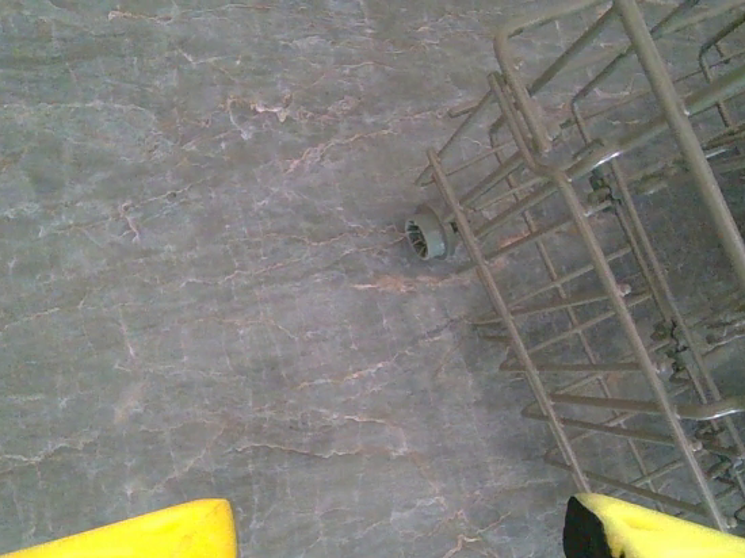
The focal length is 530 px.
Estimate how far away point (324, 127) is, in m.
0.330
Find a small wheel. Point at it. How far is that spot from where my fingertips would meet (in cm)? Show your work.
Where the fingertips would meet: pixel (398, 523), depth ≈ 9.4 cm
Small wheel: pixel (432, 240), depth ≈ 30.1 cm
Forward = object depth - fingertip depth = 30.1 - 9.4 = 20.7 cm
Right of the fingertips ≈ 2.2 cm
Down from the fingertips ≈ -8.3 cm
Distance = √(forward² + right² + down²) = √(20.7² + 2.2² + (-8.3)²) = 22.4 cm
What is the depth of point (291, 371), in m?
0.312
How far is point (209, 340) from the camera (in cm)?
30.3
